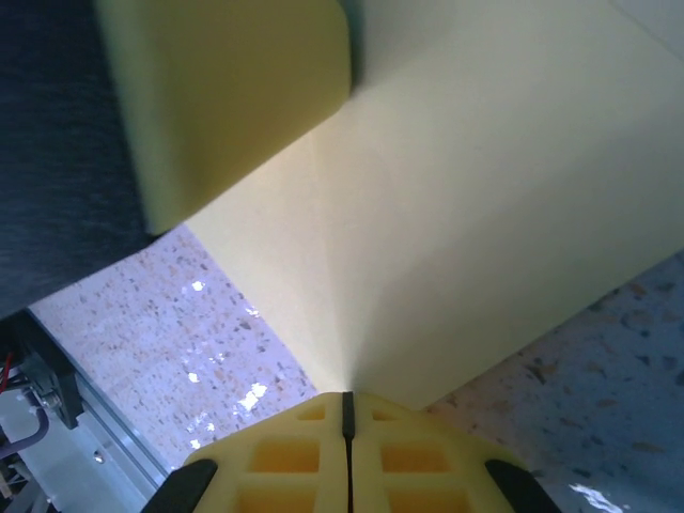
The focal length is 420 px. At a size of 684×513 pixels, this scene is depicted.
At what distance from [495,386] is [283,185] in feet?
0.189

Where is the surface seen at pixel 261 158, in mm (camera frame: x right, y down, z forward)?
(-11, -13, 55)

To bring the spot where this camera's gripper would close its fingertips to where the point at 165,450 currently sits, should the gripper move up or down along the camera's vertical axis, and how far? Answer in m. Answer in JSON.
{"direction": "down", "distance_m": 0.061}

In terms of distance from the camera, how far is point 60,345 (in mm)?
262

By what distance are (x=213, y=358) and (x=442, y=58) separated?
115 mm

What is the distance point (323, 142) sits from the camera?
0.079 m

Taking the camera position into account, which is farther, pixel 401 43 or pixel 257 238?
pixel 257 238

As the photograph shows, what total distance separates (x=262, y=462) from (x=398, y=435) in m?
0.023

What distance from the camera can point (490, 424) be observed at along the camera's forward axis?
7.9cm

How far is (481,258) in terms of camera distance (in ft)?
0.222

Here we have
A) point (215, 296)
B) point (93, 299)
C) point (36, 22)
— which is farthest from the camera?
point (93, 299)

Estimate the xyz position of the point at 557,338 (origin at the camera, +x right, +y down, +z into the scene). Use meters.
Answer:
(0.033, 0.012, 0.065)

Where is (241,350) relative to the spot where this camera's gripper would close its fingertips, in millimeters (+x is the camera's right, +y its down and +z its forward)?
(-32, -8, 32)

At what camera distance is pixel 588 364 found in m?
0.063

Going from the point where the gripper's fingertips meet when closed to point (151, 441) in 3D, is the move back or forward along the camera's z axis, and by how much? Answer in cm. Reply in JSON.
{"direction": "forward", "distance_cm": 12.4}

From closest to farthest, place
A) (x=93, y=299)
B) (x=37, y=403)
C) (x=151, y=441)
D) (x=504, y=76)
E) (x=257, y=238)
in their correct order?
(x=504, y=76) < (x=257, y=238) < (x=93, y=299) < (x=151, y=441) < (x=37, y=403)

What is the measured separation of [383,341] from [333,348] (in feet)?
0.051

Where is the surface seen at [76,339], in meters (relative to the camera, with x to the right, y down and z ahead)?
(-0.150, 0.044, 0.233)

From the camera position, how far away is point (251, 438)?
0.070 meters

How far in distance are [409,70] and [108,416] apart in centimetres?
27.3

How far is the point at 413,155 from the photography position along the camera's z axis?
0.225ft

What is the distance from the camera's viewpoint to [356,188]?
0.078m

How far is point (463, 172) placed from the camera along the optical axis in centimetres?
6.4

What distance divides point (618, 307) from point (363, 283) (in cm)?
4.4

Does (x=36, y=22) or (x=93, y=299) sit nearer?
(x=36, y=22)

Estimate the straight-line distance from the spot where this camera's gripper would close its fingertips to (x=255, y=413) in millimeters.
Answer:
53

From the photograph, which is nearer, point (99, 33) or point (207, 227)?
point (99, 33)
